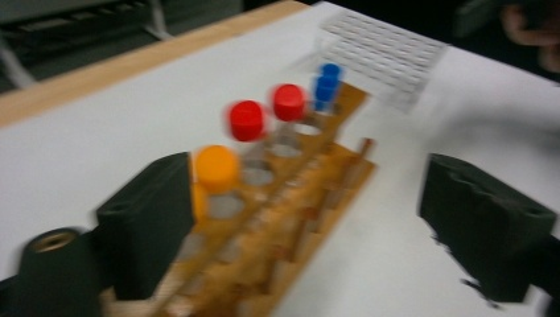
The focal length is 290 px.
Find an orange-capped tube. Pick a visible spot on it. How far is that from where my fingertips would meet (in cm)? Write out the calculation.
Where the fingertips would meet: at (304, 177), depth ≈ 11.4 cm
Orange-capped tube: at (217, 165), depth ≈ 12.7 cm
Ahead = object depth − fingertip depth = 12.7 − 11.4 = 1.3 cm
Right of the fingertips ≈ -3.7 cm
Down from the fingertips ≈ -0.4 cm
Total distance = √(ahead² + right² + down²) = √(1.3² + (-3.7)² + (-0.4)²) = 3.9 cm
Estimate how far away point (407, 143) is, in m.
0.341
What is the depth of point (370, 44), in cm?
36.5
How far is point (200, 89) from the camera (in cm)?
37.8
